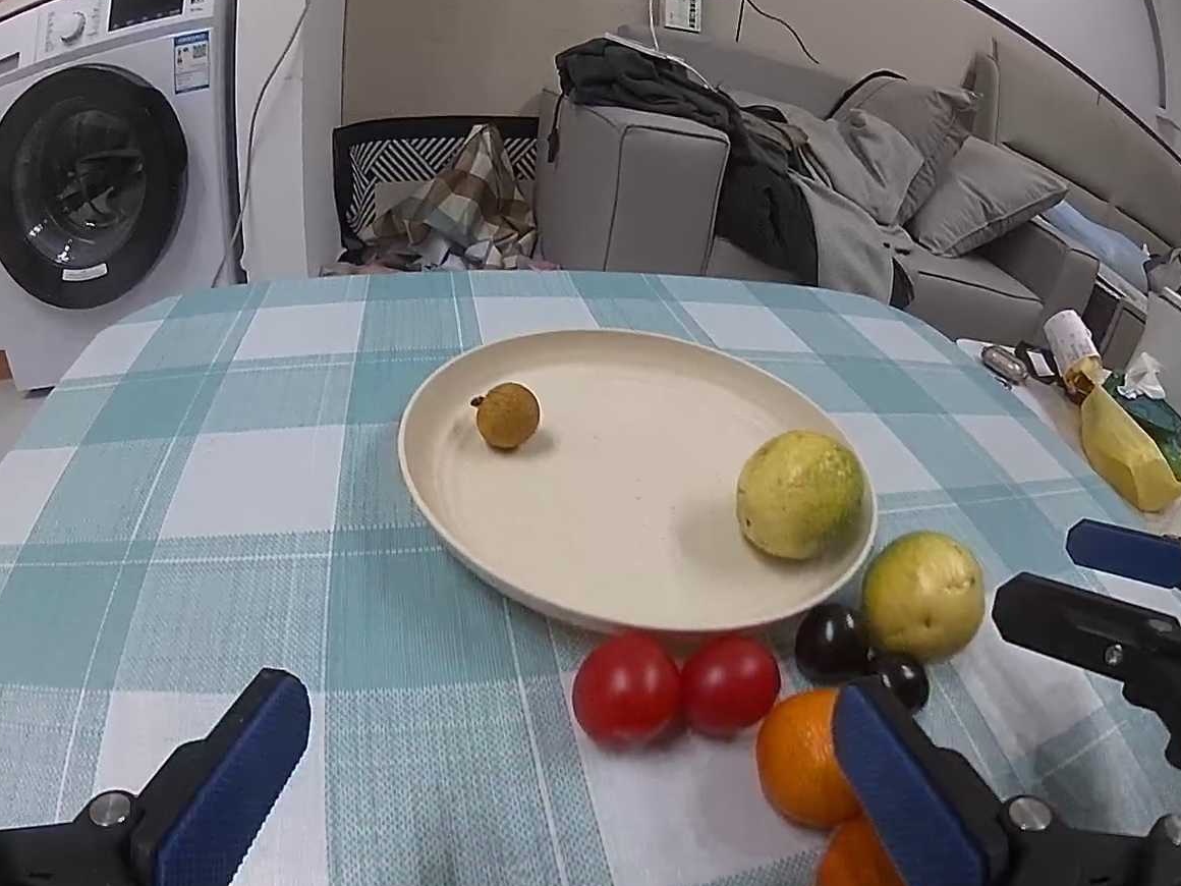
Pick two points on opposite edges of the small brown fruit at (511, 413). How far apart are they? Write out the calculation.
Real size ≈ 2.7 cm
Opposite edges: (480, 432), (535, 400)
Size in the image = √((535 - 480)² + (432 - 400)²) = 64 px
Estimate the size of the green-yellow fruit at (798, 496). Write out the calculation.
Real size ≈ 4.6 cm
Opposite edges: (794, 558), (804, 431)
Size in the image = √((804 - 794)² + (558 - 431)²) = 127 px
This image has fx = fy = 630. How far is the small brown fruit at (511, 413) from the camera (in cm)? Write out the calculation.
Depth = focal length × real size / size in the image = 630 × 2.7 / 64 = 26.6 cm
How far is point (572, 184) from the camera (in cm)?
110.1
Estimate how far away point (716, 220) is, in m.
0.949
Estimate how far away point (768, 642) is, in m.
0.210
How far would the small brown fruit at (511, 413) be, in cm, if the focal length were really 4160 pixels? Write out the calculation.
Depth = focal length × real size / size in the image = 4160 × 2.7 / 64 = 175.5 cm
